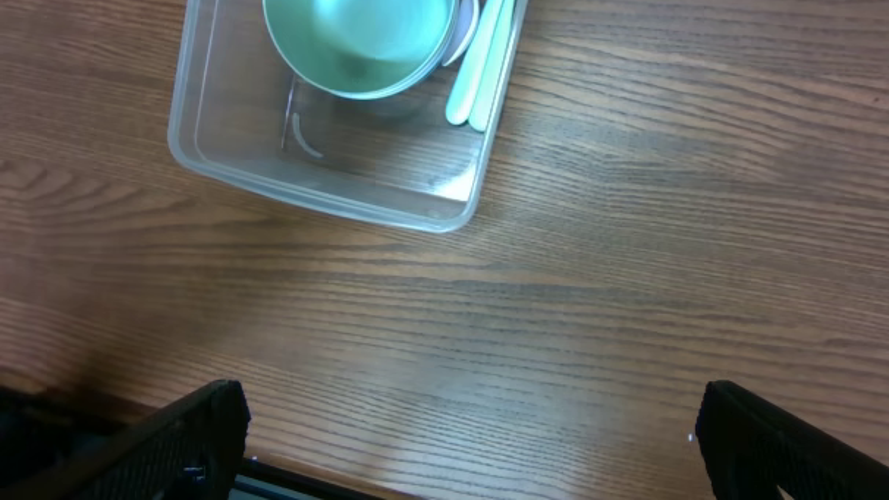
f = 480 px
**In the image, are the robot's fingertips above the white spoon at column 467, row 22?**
no

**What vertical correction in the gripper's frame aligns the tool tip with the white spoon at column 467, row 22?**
up: 6.8 cm

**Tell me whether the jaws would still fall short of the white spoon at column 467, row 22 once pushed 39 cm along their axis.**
no

